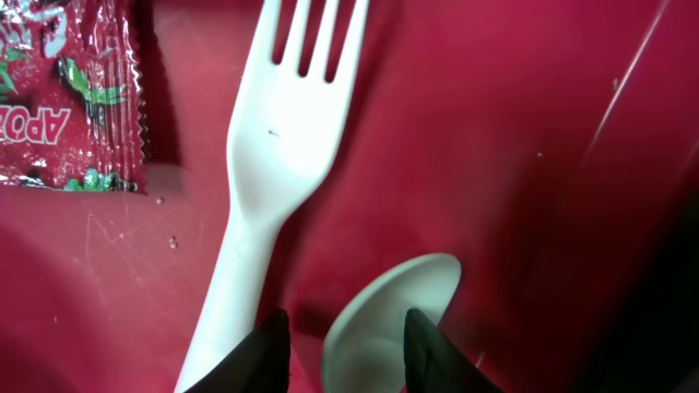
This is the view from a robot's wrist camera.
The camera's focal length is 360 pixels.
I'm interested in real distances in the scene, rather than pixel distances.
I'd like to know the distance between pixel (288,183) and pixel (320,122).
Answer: 1.6 centimeters
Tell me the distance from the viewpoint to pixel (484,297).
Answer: 9.6 centimeters
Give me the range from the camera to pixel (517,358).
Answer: 10.1 centimeters
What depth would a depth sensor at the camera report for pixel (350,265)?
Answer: 9.5 centimeters
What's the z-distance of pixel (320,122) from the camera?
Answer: 8.2 centimeters
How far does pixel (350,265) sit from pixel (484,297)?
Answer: 3.8 centimeters
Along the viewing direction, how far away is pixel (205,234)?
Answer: 9.4 centimeters
